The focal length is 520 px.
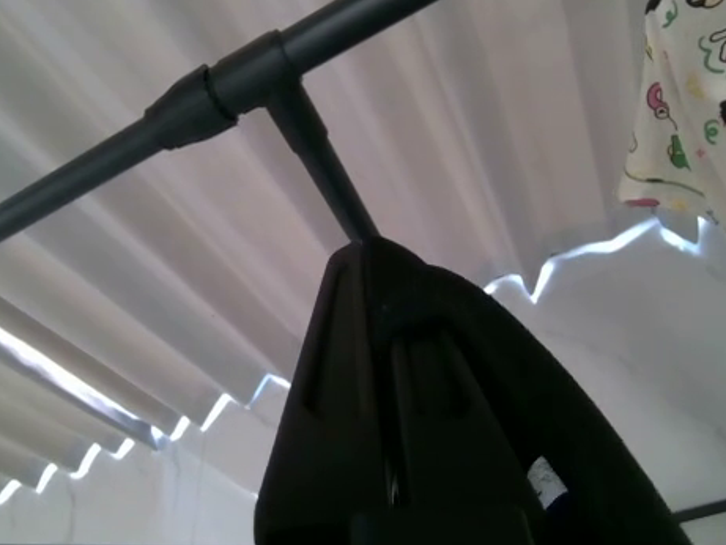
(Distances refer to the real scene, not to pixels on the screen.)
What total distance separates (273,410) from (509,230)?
810 millimetres

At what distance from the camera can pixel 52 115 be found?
82.2 centimetres

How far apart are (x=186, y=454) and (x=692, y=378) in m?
1.317

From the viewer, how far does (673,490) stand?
102.7cm

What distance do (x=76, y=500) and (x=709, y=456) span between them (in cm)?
170.0

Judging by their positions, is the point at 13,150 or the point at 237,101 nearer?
the point at 237,101

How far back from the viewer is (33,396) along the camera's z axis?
4.300 feet

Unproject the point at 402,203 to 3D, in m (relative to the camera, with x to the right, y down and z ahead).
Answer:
(0.085, -0.154, 1.186)

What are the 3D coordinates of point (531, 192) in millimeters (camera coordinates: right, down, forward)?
(401, -190, 1275)

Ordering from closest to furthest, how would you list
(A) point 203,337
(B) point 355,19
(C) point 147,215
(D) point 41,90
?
(B) point 355,19
(D) point 41,90
(C) point 147,215
(A) point 203,337

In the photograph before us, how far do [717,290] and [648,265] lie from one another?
152mm

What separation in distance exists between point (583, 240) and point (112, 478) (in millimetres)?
1561

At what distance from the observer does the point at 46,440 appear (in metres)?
1.467

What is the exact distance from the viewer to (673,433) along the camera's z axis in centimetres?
108.7

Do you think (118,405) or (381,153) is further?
(118,405)

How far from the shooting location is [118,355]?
4.216 feet

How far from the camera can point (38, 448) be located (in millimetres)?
1487

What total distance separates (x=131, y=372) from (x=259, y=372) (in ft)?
1.159

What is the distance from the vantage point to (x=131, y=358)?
4.289 feet

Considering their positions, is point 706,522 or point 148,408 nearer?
point 706,522

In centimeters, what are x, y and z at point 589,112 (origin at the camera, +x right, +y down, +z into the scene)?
(48.4, -34.4, 114.4)

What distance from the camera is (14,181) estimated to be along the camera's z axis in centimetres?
89.5

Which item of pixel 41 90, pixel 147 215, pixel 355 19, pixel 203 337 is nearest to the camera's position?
pixel 355 19
